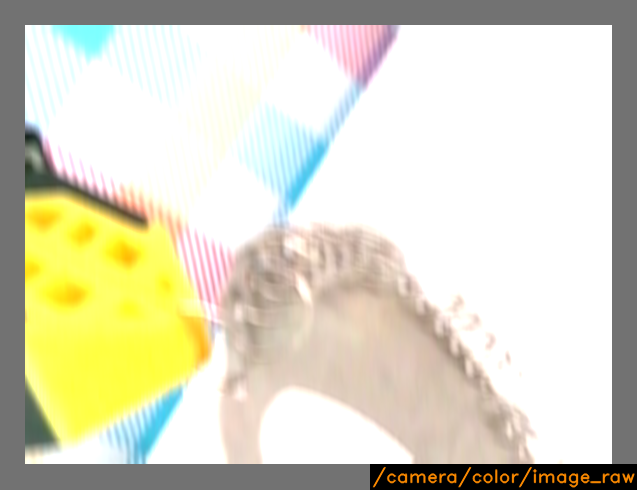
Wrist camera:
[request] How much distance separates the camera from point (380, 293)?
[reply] 0.175 m
